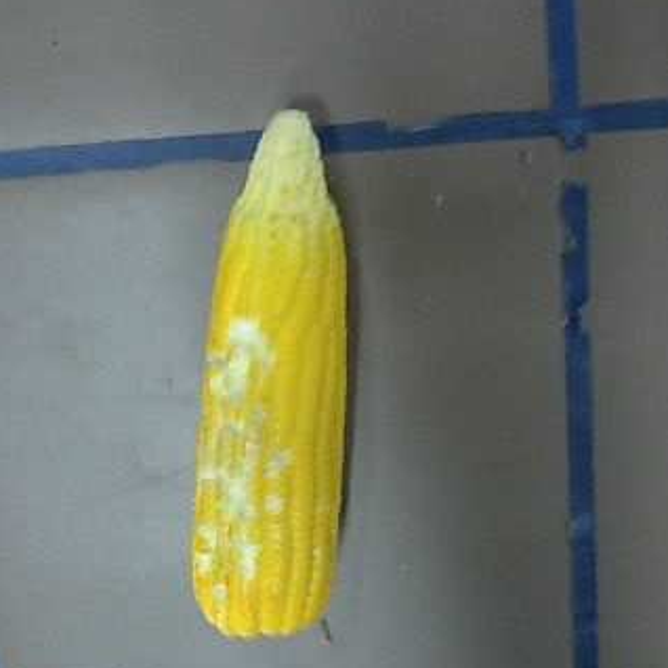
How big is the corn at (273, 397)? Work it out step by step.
Actual size ≈ 18.0 cm
Edge pixels: (260, 634), (290, 112)
Size in pixels = √((290 - 260)² + (634 - 112)²) = 523 px
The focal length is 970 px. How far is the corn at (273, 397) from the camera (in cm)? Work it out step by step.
Distance from the camera = focal length · actual size / size in pixels = 970 · 18.0 / 523 = 33.4 cm
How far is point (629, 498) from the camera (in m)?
0.38
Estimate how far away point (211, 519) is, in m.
0.34
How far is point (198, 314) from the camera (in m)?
0.36
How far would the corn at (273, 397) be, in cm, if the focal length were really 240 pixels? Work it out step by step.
Distance from the camera = focal length · actual size / size in pixels = 240 · 18.0 / 523 = 8.3 cm
